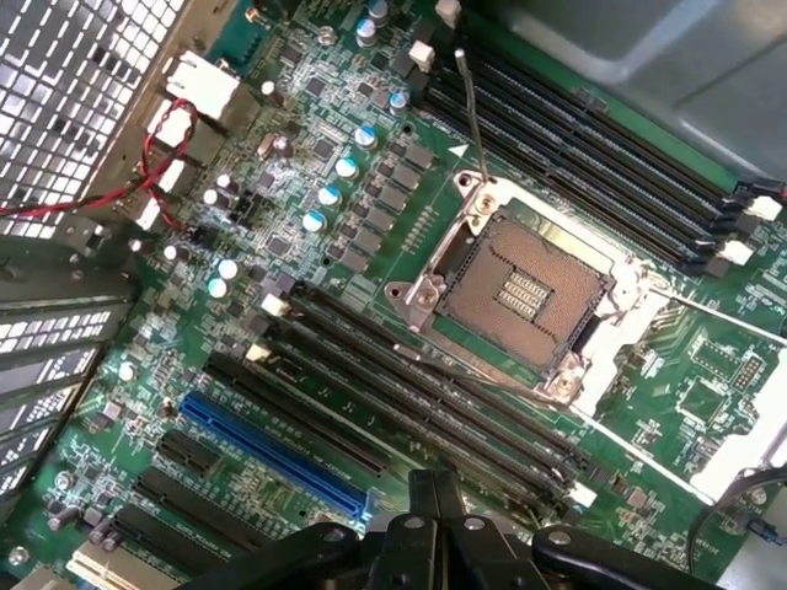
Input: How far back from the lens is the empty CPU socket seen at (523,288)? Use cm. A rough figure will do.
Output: Roughly 21cm from the viewpoint.
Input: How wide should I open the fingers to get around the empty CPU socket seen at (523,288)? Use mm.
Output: roughly 59mm
